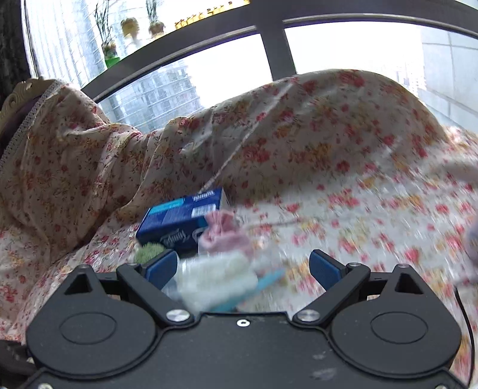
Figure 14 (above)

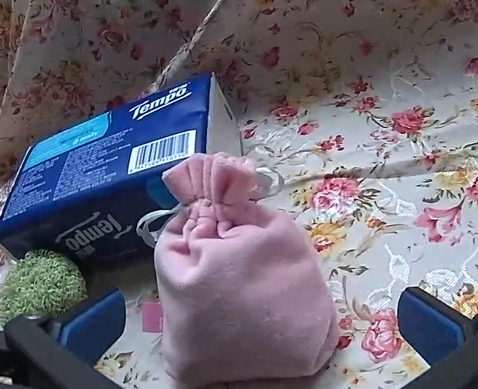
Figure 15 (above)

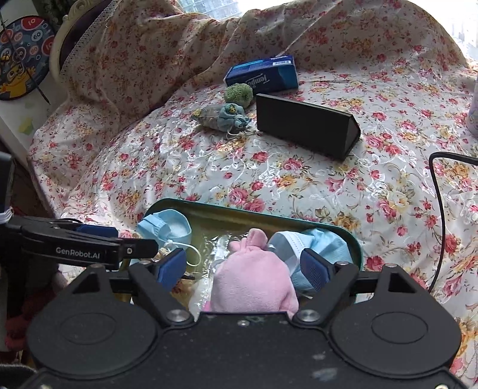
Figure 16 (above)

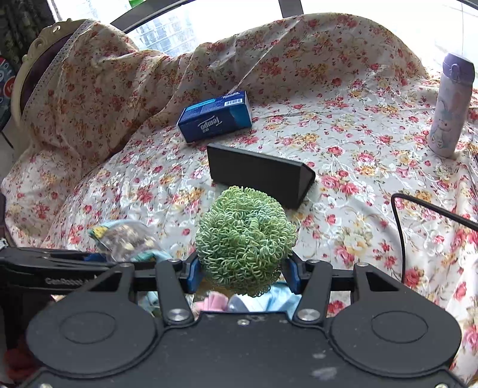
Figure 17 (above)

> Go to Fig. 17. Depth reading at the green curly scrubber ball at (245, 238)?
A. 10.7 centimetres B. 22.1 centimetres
A
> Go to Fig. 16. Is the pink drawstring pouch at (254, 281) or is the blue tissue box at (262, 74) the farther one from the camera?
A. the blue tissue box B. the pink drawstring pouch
A
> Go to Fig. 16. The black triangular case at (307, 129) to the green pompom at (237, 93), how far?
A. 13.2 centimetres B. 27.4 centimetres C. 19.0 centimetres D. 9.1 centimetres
C
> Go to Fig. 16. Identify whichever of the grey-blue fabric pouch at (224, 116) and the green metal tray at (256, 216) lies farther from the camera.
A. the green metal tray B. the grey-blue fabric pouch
B
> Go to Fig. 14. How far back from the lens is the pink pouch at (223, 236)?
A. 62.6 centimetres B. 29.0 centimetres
B
